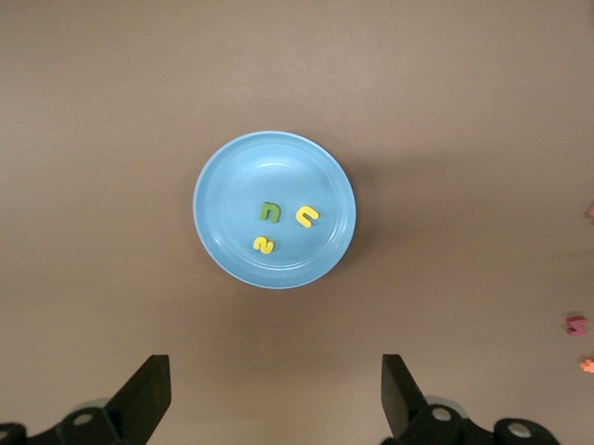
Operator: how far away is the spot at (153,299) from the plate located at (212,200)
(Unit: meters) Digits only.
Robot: 0.179
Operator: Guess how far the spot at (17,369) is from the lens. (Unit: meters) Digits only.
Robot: 0.558
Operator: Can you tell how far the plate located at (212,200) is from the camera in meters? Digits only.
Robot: 0.447
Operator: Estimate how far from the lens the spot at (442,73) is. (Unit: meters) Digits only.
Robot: 0.402
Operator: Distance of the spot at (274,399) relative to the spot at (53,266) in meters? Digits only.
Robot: 0.373
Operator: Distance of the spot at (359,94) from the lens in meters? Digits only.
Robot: 0.414
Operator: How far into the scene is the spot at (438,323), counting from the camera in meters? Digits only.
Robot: 0.490
